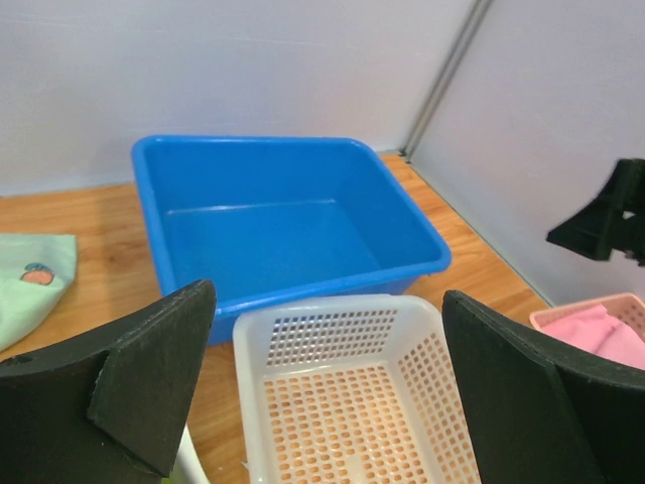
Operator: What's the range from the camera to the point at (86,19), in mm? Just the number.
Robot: 478
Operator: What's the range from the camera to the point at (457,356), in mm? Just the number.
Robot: 131
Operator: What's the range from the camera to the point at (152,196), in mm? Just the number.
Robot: 473
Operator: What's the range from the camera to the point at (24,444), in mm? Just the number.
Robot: 61
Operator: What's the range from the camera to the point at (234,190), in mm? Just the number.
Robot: 659
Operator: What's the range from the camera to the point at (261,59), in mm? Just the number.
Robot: 644
